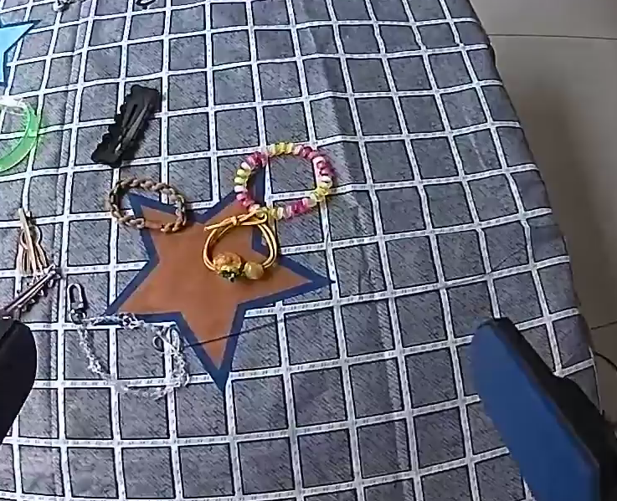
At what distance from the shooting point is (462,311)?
35.9 centimetres

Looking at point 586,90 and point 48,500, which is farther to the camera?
point 586,90

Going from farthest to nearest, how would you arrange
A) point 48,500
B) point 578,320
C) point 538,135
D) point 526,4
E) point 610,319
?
point 526,4, point 538,135, point 610,319, point 578,320, point 48,500

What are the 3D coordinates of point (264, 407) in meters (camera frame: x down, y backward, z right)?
(0.105, -0.331, -0.027)

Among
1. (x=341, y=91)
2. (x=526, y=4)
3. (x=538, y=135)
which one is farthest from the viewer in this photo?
(x=526, y=4)

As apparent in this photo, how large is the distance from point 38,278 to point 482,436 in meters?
0.338

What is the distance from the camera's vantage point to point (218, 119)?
40.2cm

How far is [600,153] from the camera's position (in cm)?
106.3

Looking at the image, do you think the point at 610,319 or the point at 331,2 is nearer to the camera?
the point at 331,2

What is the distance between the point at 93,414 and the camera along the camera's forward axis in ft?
1.050

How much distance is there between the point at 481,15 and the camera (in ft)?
3.879

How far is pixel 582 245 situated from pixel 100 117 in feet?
3.171

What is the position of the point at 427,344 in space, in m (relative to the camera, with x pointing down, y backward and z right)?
(0.066, -0.350, 0.083)

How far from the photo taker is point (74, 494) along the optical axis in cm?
30.1

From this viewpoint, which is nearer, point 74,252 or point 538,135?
point 74,252

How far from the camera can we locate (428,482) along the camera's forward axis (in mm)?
317

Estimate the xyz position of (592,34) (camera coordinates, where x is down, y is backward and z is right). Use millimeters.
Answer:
(-562, -1189, 814)

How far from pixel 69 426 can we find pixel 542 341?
0.339m

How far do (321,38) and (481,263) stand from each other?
9.45 inches

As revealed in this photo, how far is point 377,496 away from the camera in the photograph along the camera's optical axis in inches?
12.35

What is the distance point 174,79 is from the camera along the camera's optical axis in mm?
413

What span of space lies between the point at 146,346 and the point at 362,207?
184mm

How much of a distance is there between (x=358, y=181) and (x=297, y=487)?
22.6 cm
